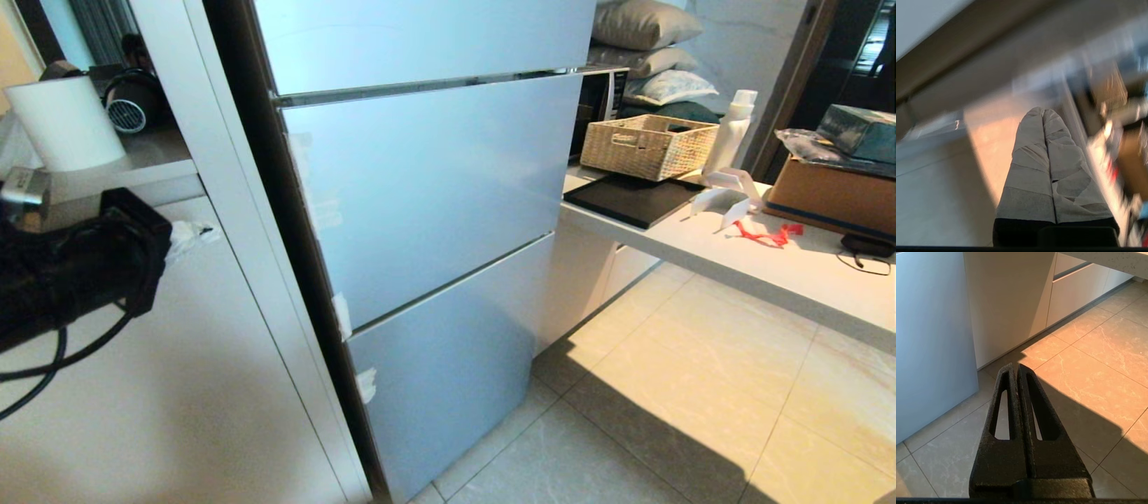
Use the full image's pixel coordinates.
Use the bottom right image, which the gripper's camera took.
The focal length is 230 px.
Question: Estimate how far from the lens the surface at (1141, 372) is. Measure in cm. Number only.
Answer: 141.5

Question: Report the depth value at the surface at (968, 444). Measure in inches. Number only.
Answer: 41.2

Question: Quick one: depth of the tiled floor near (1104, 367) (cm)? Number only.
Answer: 143.2

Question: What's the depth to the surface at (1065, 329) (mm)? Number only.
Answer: 1693

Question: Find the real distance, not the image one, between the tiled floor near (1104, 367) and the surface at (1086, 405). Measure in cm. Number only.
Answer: 33.4

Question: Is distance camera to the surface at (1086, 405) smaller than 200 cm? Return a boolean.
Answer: true

